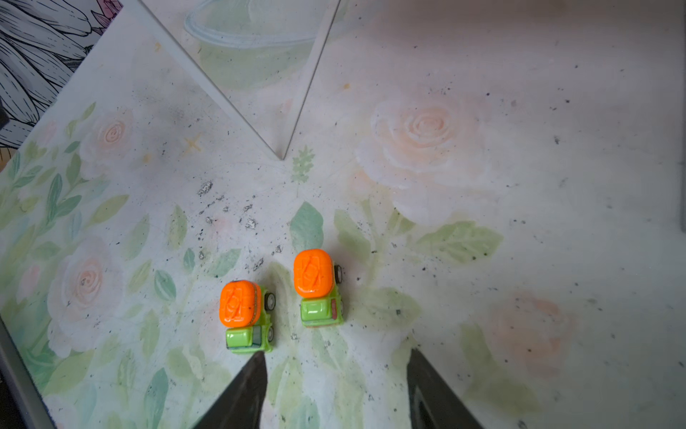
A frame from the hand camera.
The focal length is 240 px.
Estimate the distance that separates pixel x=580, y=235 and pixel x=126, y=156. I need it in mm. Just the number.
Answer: 443
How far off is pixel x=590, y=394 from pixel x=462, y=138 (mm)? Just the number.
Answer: 167
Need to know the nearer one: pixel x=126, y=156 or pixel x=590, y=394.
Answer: pixel x=590, y=394
